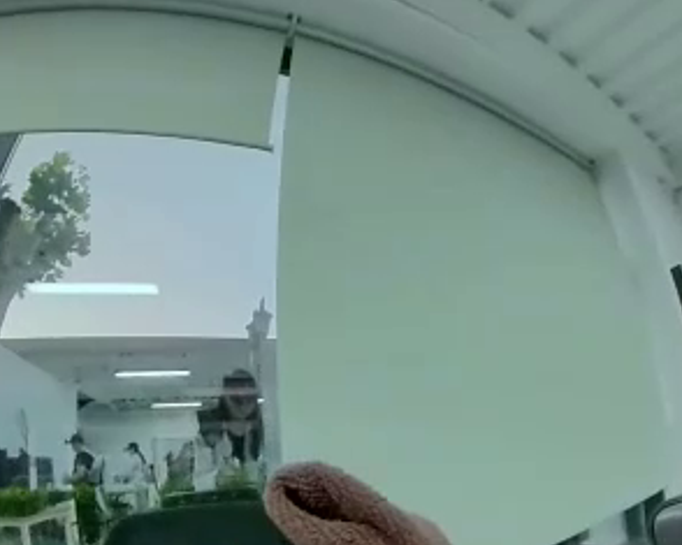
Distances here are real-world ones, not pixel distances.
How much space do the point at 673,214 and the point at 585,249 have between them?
1.200 meters

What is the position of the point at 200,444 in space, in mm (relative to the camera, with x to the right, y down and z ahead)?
(-324, 352, 703)

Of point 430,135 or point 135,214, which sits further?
point 430,135

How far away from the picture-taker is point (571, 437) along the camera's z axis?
88.8cm

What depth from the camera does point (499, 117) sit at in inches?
63.47

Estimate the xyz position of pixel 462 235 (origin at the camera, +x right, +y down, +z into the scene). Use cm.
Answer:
(38.4, -13.3, 111.6)

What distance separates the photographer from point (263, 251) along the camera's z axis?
90.6 cm

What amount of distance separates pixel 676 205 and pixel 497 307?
2.184 m

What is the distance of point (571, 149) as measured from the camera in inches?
70.44

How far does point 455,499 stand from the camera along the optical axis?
0.692 m

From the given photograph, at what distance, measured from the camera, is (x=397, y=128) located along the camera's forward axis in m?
1.258

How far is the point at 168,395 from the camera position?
0.739m

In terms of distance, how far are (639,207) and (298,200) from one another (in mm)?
1790

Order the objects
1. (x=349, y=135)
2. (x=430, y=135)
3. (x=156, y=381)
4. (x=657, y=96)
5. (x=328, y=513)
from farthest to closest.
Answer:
(x=657, y=96) > (x=430, y=135) > (x=349, y=135) > (x=156, y=381) > (x=328, y=513)

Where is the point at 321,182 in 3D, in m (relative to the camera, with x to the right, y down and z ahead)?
(-0.057, -0.251, 1.023)

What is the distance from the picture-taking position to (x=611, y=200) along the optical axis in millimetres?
1685

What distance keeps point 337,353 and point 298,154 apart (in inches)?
23.08

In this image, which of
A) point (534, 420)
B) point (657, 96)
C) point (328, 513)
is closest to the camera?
point (328, 513)

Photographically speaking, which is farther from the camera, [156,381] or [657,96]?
[657,96]

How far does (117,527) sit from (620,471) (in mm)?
1527

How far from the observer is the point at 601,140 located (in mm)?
1748

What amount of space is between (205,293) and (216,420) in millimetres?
294
